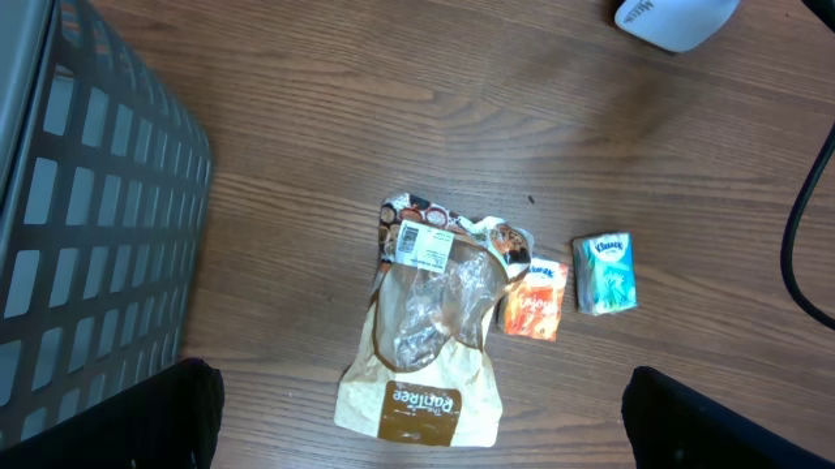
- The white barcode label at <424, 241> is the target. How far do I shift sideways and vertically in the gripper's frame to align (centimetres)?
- right: 0.4 cm, then down: 9.9 cm
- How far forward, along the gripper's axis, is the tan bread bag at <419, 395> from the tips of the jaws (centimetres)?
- about 20.3 cm
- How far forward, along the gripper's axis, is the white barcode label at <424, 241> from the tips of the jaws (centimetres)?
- about 26.7 cm
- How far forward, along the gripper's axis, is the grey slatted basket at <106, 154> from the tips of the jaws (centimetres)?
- about 13.1 cm
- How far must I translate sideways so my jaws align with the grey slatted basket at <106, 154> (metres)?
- left: 0.153 m
